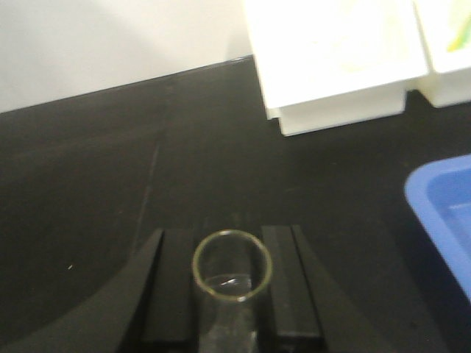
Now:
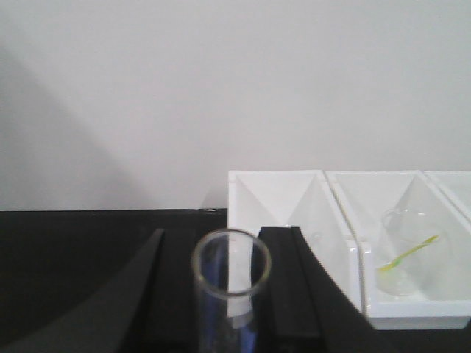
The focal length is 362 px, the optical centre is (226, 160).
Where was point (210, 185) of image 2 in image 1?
[230, 28]
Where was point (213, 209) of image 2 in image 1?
[239, 58]
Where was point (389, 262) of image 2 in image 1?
[453, 40]
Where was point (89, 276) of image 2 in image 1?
[119, 133]
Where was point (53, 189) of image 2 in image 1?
[69, 70]
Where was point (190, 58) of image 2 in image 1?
out of view
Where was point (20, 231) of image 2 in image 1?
[48, 117]
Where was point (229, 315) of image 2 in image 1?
moved
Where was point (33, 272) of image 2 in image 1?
[65, 141]
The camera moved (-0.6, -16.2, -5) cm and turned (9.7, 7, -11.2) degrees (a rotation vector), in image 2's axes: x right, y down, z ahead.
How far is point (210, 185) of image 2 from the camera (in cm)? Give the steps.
Same point in image 1: (230, 28)
Lens distortion: small
With the camera's turn undone = (230, 28) rotated by (-9.7, -7, 11.2) degrees = (205, 92)
Parallax in y = 92 - 185 = -93 px
Pixels from centre = 92 - 160 = -68 px
Depth = (focal length × move down - pixels from centre × move ahead) / parallax = (362 × (-16.2) - (-68) × (-5)) / (-93) = (-5864.4 - 340) / (-93) = -6204.4 / (-93) = 66.7 cm
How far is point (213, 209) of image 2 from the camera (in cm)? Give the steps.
Same point in image 1: (239, 58)
Lens distortion: small
With the camera's turn undone = (239, 58) rotated by (-9.7, -7, 11.2) degrees = (208, 121)
Parallax in y = 121 - 209 = -88 px
Pixels from centre = 121 - 160 = -39 px
Depth = (focal length × move down - pixels from centre × move ahead) / parallax = (362 × (-16.2) - (-39) × (-5)) / (-88) = (-5864.4 - 195) / (-88) = -6059.4 / (-88) = 68.9 cm
